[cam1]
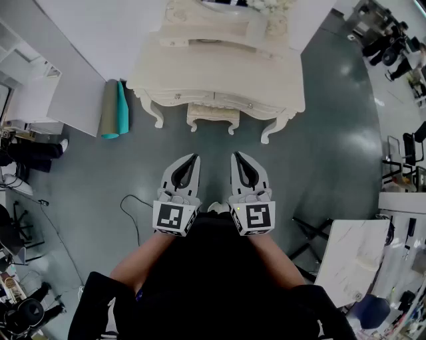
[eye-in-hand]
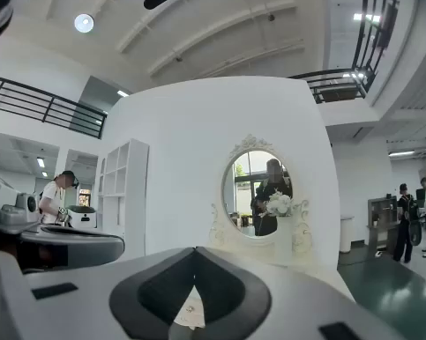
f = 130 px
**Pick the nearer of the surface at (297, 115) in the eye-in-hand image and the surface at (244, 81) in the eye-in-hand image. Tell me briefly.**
The surface at (297, 115) in the eye-in-hand image is closer.

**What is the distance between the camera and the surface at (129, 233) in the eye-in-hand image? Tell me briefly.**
That's 1.08 metres.

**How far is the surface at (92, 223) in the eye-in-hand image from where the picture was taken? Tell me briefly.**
Roughly 1.70 metres.

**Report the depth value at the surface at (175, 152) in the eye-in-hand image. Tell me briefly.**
Its depth is about 1.20 metres.

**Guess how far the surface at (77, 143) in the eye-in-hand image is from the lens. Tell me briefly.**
It's 2.20 metres away.

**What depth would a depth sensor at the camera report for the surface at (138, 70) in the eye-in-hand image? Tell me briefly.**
The depth is 3.96 metres.

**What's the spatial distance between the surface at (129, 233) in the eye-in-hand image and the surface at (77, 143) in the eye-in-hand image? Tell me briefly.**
It's about 2.90 metres.

